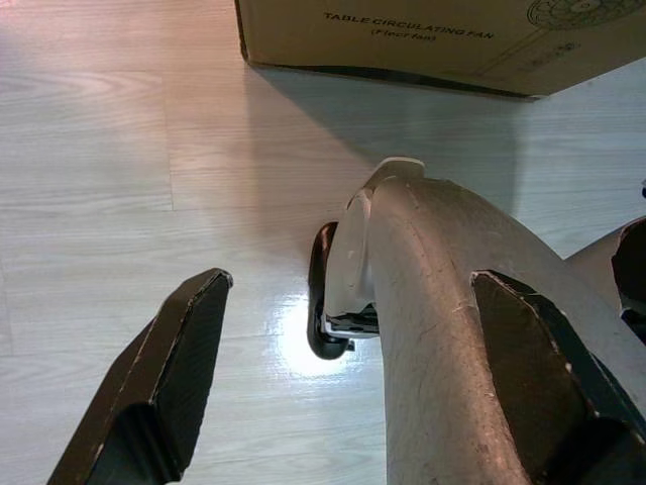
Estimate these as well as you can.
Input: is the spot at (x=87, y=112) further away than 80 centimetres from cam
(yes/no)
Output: No
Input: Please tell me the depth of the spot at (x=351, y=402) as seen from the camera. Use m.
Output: The depth is 0.622 metres.
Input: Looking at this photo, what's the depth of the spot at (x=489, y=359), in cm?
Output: Approximately 9.6 centimetres.
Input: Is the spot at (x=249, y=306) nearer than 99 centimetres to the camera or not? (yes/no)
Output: Yes
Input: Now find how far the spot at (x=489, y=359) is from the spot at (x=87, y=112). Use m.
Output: The distance is about 0.583 metres.
